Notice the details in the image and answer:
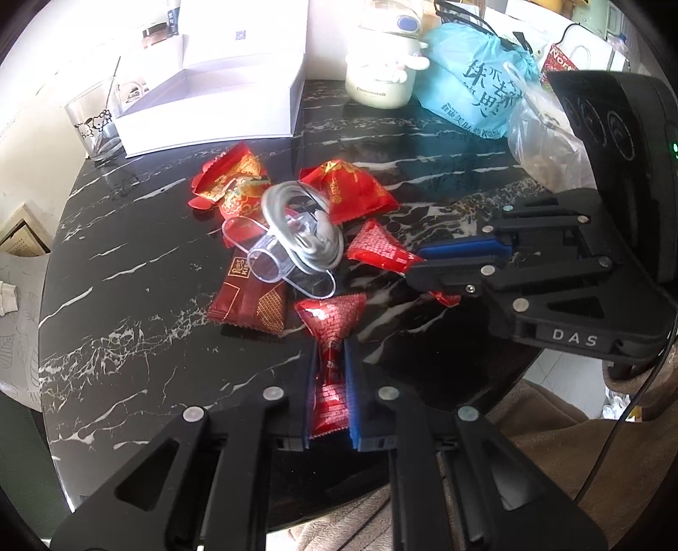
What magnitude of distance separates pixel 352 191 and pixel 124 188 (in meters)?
0.238

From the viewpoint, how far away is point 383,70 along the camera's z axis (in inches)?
9.24

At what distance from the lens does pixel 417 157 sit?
0.244 m

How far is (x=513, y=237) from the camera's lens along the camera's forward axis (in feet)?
0.390

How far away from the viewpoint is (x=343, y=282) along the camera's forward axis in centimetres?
15.8

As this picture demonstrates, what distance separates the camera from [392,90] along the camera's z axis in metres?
0.268

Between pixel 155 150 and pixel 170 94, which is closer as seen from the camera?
pixel 155 150

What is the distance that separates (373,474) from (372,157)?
253mm

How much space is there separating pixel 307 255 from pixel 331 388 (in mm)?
64

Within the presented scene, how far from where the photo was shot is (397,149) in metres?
0.248

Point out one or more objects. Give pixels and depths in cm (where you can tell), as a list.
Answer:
- dark red wafer packet (250, 297): 13.5 cm
- blue bag (470, 93): 24.9 cm
- red sachet (333, 322): 11.9 cm
- coiled white cable (301, 229)
- clear plastic scoop (276, 263)

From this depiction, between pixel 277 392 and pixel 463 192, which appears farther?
pixel 463 192

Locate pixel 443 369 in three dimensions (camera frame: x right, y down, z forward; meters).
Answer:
(0.066, 0.056, 0.133)

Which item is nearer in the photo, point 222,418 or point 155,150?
point 222,418

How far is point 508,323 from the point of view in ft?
0.275

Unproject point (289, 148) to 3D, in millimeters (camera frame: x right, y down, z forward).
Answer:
(-40, -122, 235)

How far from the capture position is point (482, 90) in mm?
233

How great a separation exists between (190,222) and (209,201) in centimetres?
2.9
